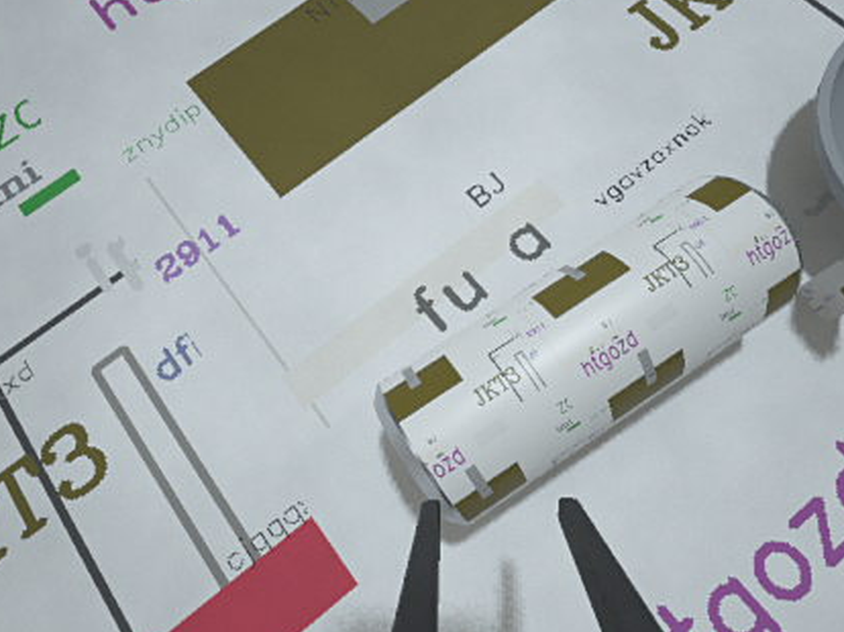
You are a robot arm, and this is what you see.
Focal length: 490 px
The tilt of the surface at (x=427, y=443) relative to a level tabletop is 5 deg.
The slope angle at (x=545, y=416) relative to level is 32 deg.
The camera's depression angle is 68 deg.
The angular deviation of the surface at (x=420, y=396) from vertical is 67 deg.
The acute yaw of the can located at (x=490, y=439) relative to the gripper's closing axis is 32 deg.
